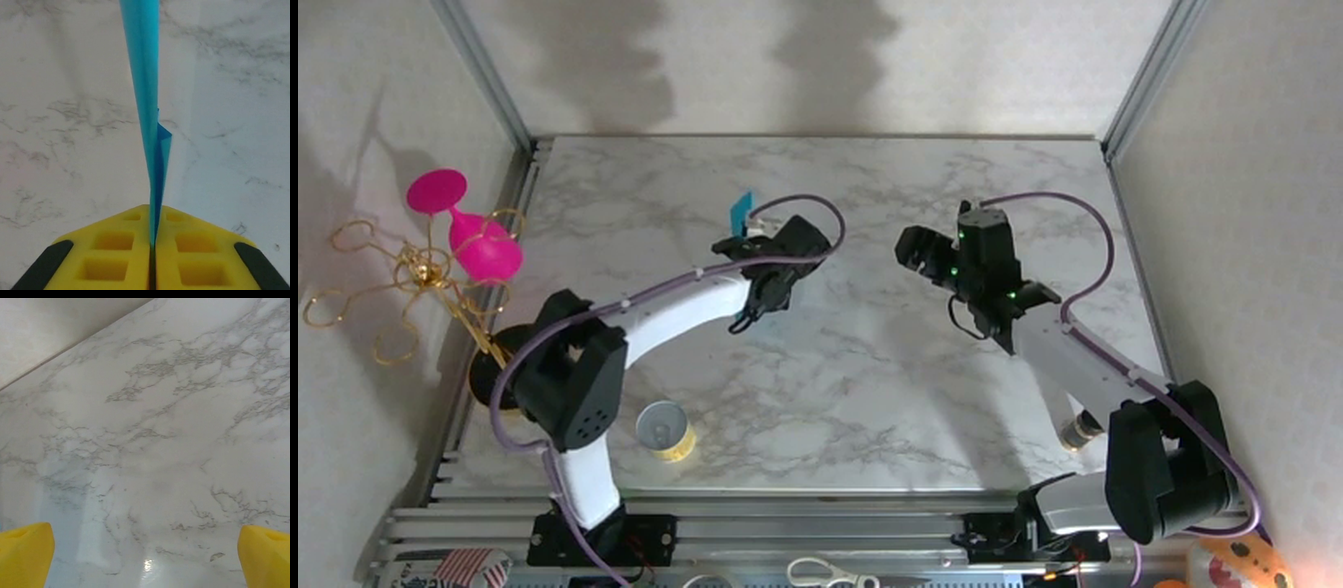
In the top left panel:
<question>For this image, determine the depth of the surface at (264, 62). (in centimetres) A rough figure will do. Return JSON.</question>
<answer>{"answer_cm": 17}</answer>
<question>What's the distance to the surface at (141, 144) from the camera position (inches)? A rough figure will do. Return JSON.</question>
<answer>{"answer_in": 8}</answer>
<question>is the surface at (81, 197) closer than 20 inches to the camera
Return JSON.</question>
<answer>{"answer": true}</answer>
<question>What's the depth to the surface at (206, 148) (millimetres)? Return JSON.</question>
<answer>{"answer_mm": 182}</answer>
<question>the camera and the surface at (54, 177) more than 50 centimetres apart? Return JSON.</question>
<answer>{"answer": false}</answer>
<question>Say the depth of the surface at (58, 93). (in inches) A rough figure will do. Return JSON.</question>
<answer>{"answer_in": 9}</answer>
